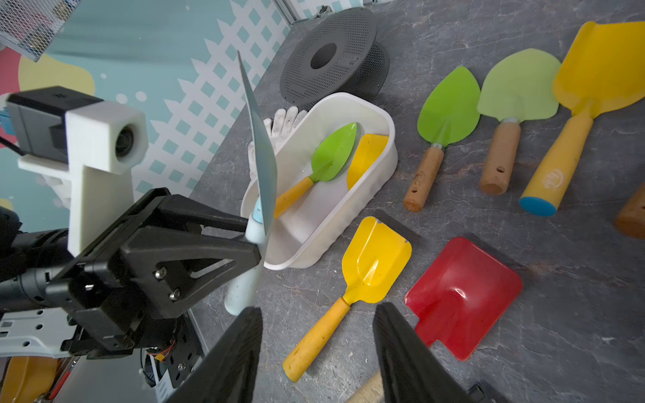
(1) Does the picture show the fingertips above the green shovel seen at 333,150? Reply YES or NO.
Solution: NO
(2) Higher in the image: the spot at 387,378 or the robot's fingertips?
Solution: the robot's fingertips
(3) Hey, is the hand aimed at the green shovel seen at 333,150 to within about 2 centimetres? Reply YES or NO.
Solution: NO
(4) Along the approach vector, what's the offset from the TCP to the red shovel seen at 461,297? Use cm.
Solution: 9.6 centimetres
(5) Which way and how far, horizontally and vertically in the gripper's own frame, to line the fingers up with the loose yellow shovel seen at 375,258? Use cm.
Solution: right: 6.8 centimetres; down: 9.8 centimetres
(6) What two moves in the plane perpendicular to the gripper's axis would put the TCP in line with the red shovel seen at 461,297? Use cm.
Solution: right: 14.1 centimetres; down: 9.6 centimetres
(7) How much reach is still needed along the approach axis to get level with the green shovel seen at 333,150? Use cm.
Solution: 30.9 centimetres
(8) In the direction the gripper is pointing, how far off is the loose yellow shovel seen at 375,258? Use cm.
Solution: 15.1 centimetres
